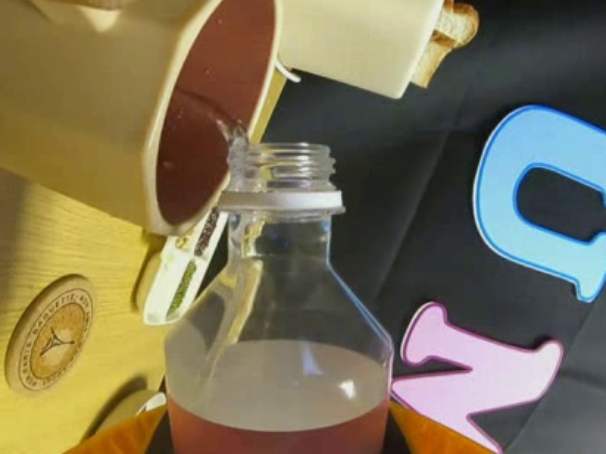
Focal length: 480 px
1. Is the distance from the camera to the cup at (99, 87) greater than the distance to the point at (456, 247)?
nope
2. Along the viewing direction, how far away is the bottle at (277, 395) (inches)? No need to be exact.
4 inches
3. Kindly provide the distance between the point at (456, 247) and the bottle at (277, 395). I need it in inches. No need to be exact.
27 inches
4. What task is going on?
Pouring liquid from a bottle into a container.
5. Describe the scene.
A clear, open bottle holding some liquid has its mouth at the opening of a cream container with a reddish-brown inside. A wooden surface with a round wooden disc is on the left, and a cream object with bread sticking out is at the top. On the right, a blue and a pink letter shape stand out against a black background.
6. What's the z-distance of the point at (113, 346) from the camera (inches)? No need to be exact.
13 inches
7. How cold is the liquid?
Can't tell from the photo.
